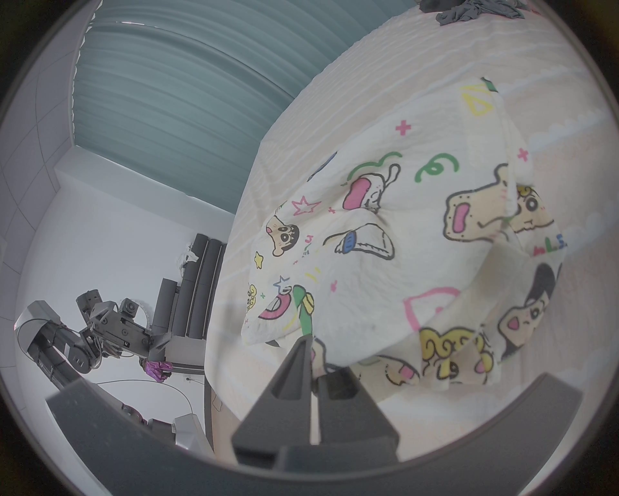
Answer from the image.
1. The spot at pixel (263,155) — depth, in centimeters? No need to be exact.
75 centimeters
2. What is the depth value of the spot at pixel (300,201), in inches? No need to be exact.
5 inches
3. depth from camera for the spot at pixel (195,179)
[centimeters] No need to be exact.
164 centimeters
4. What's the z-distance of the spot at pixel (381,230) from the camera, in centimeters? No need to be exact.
11 centimeters
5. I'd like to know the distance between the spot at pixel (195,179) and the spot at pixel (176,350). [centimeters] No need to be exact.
194 centimeters
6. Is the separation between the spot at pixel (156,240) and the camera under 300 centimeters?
yep
